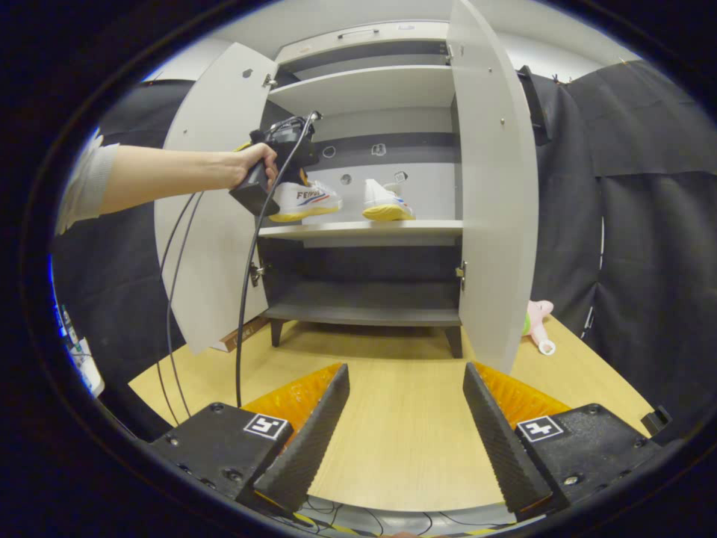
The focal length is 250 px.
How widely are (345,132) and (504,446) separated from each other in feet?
2.781

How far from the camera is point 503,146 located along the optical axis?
0.183 metres

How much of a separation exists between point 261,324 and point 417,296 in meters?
0.492

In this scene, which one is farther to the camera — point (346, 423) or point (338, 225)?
point (338, 225)

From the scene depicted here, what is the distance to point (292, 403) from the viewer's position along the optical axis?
9.9 centimetres

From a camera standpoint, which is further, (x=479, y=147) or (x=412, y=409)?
(x=412, y=409)

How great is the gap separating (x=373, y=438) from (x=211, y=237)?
484 mm

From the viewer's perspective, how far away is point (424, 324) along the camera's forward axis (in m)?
0.449

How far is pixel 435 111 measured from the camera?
56.9cm

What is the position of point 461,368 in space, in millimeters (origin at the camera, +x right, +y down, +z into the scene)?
(211, 243, 434)

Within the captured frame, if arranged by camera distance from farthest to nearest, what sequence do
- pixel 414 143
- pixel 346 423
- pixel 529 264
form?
pixel 414 143 > pixel 346 423 > pixel 529 264

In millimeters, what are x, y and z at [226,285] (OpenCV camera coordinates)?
(-274, 36, 438)

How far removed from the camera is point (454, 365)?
0.453 meters

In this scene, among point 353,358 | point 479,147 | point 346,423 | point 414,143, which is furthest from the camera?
point 414,143

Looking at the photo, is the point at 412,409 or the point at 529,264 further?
the point at 412,409

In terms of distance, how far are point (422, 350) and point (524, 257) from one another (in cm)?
42.2

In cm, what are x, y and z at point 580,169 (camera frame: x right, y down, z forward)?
(92.6, -52.0, 61.0)

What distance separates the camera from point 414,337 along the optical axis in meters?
0.590

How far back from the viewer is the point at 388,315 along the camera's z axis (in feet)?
1.594

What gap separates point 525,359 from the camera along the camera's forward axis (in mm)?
446

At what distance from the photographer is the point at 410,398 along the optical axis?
0.373 meters

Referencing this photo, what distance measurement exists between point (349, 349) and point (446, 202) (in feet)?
1.746

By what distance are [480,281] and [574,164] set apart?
963 mm
